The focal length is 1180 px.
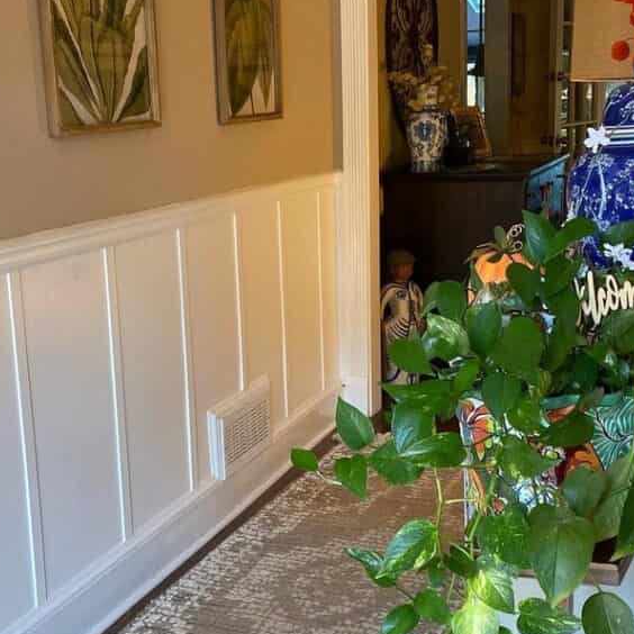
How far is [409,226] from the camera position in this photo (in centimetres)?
511

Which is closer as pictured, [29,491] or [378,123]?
[29,491]

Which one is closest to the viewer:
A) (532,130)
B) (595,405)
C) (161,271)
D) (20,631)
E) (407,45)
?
(595,405)

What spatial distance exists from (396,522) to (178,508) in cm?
66

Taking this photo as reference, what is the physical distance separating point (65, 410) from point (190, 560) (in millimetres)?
778

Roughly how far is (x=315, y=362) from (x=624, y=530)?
3182 mm

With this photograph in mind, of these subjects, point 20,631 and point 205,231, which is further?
point 205,231

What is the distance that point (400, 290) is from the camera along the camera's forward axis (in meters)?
4.93

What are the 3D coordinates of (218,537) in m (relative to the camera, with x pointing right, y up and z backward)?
(-0.29, -0.65, -3.44)

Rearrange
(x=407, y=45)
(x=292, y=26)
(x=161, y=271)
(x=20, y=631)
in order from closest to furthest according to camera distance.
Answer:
1. (x=20, y=631)
2. (x=161, y=271)
3. (x=292, y=26)
4. (x=407, y=45)

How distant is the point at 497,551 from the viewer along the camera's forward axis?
3.97ft

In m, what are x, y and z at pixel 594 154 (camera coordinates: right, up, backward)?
(0.47, 0.27, -2.05)

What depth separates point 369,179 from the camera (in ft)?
14.9

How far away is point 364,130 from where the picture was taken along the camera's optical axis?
14.8 ft

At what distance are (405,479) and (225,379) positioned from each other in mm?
2337

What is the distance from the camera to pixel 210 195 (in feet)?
11.4

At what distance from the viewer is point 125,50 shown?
292 centimetres

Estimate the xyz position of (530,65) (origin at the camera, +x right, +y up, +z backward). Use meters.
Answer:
(1.36, 1.61, -7.77)

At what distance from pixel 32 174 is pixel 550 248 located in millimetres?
1489

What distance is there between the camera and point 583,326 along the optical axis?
1.48 metres

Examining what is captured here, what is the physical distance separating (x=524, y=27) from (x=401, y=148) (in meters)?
2.65

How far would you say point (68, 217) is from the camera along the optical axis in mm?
2706
